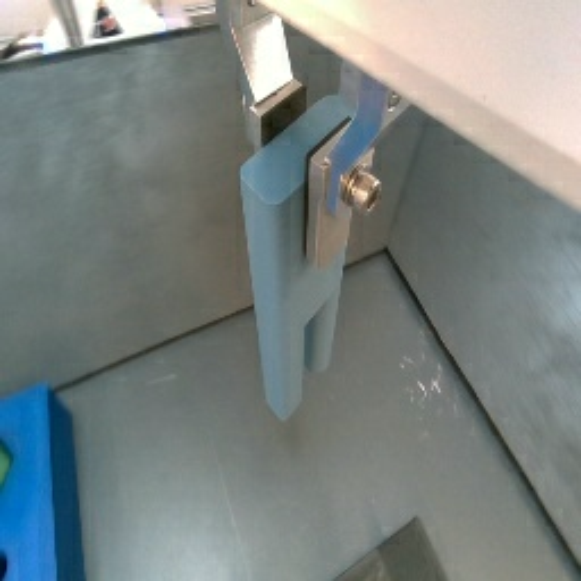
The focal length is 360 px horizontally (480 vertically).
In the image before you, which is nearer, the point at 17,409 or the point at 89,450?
the point at 17,409

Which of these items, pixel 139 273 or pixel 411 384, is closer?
pixel 139 273

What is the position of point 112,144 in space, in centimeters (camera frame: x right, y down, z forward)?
(-15.4, -9.9, 31.7)

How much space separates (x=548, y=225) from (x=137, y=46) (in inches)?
15.87

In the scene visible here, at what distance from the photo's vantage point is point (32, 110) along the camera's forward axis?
0.294 metres

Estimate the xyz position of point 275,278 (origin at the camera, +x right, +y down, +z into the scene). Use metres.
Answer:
(-0.003, -0.004, 0.153)

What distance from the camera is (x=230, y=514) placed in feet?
0.970

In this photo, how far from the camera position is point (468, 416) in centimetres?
34.9

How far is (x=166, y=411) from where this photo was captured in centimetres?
33.2

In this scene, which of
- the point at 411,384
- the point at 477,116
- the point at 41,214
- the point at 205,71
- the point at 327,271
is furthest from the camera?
the point at 411,384

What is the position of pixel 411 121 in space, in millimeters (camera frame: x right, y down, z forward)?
(152, -151, 418)

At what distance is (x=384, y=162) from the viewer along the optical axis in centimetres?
41.3

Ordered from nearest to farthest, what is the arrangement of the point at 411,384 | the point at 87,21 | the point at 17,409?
the point at 17,409
the point at 411,384
the point at 87,21

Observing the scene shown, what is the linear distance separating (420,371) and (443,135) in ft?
0.689

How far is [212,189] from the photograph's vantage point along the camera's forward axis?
1.152ft

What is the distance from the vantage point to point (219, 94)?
1.120 feet

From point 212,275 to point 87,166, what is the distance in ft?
0.439

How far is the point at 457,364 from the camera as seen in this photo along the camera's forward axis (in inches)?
14.41

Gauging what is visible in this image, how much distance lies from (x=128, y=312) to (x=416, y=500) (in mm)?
296

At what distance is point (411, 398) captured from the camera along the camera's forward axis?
35.4 centimetres

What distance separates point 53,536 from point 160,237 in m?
0.197

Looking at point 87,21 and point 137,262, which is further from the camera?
point 87,21

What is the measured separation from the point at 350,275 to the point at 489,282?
0.144 metres
